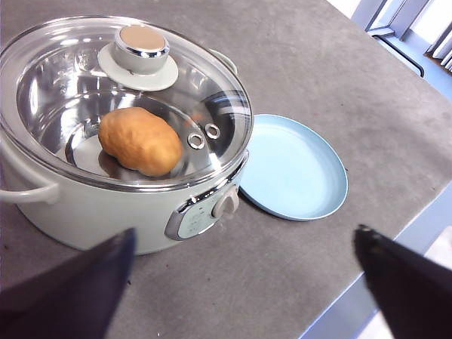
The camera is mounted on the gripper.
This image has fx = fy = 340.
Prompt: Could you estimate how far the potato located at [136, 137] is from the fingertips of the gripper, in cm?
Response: approximately 24.4 centimeters

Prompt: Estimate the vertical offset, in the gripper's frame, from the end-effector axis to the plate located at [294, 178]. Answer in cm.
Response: down: 12.8 centimeters

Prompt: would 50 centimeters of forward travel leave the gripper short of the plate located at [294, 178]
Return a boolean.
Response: false

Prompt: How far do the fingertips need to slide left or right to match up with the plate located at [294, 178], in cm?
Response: right: 7.3 centimeters

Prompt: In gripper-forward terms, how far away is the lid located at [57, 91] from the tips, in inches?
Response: approximately 10.0 inches

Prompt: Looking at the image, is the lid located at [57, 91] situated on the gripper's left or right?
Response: left

